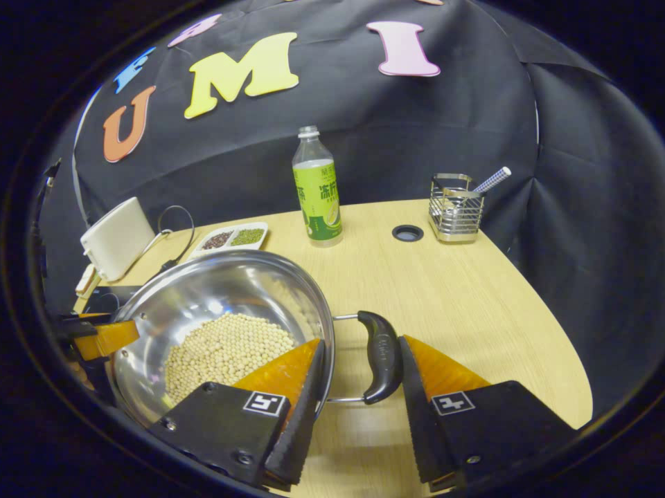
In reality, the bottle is 0.060 m wide.
